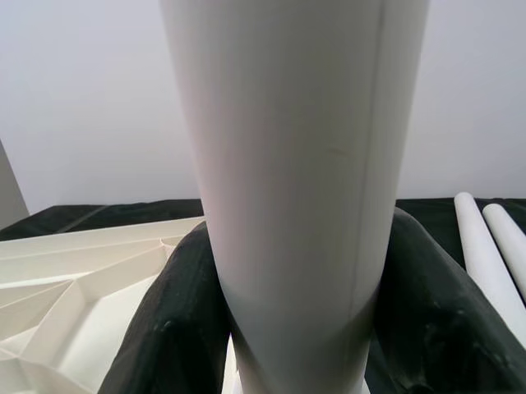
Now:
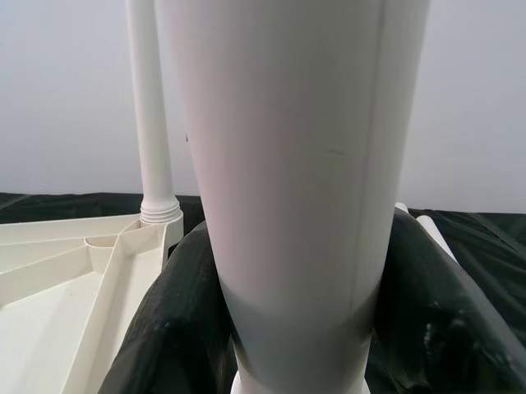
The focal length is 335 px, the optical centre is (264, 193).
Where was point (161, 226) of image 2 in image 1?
hidden
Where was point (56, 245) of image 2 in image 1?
[135, 246]
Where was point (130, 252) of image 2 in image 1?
hidden
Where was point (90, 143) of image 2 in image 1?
[156, 154]
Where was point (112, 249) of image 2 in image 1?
hidden
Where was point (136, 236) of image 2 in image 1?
hidden
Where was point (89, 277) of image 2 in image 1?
hidden
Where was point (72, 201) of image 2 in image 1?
[143, 209]
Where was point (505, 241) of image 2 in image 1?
out of view
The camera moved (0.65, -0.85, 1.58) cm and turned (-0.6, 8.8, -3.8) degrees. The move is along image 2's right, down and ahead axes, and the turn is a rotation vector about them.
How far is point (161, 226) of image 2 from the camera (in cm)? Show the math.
In image 1: hidden, so can't triangulate
Estimated depth ≈ 41.7 cm
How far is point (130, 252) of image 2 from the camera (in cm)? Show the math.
In image 1: hidden, so can't triangulate
Estimated depth ≈ 39.5 cm
